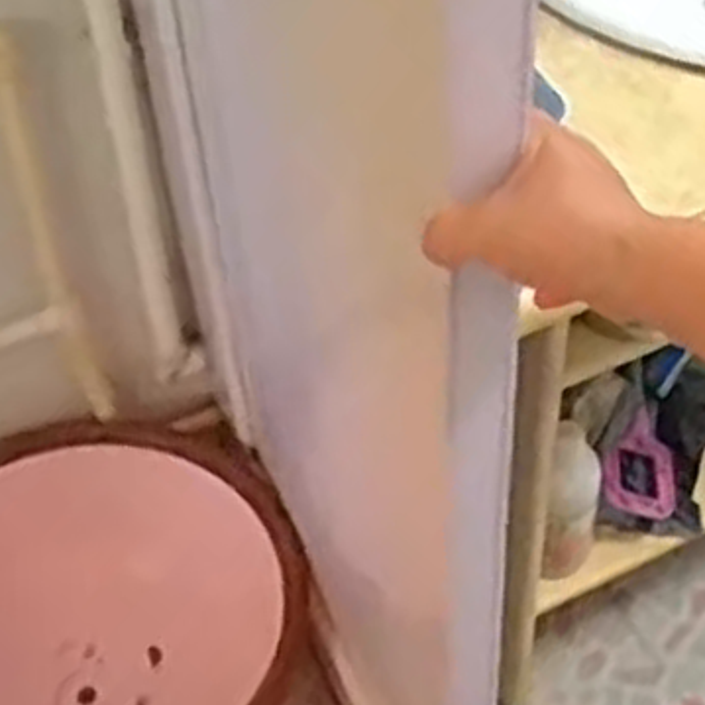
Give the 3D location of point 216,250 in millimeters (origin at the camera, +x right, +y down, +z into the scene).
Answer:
(-118, -92, 1240)

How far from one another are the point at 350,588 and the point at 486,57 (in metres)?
0.80

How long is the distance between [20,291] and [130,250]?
10.3cm

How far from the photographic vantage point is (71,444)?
1.43m

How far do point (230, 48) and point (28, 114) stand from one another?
0.25 m

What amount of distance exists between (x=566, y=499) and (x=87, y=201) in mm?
502

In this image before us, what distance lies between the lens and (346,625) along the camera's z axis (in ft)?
4.20

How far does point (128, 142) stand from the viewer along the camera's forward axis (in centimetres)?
121.8

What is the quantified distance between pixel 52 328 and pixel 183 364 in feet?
0.47

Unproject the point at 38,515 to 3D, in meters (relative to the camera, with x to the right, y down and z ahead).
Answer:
(-0.306, 0.158, 1.434)

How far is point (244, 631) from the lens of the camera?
1.39 m

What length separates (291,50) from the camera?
911 mm

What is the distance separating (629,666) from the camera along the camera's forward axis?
4.660 ft

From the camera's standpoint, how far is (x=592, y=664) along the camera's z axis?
141.7 cm

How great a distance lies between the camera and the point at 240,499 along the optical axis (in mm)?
1403

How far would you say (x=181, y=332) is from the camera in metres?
1.40

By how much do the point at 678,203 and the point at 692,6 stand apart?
1.192 ft

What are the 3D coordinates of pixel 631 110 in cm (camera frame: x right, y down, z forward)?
(17.2, -14.9, 82.5)
